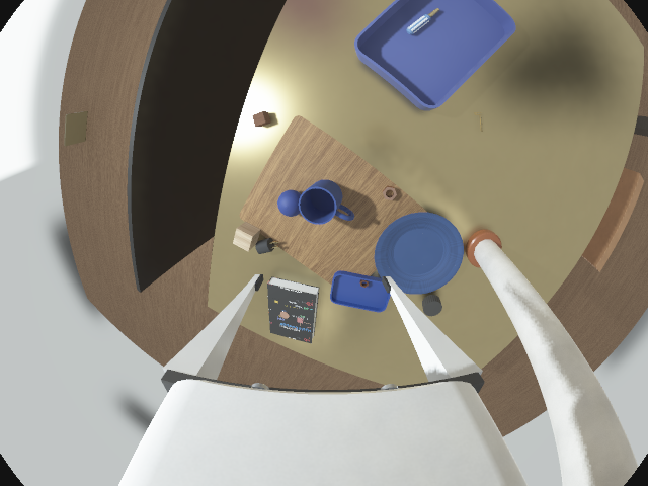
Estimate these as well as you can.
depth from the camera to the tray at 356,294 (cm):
59
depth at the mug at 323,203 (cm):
51
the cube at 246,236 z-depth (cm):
54
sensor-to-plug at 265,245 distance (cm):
55
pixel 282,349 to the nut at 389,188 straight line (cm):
215
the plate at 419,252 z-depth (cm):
51
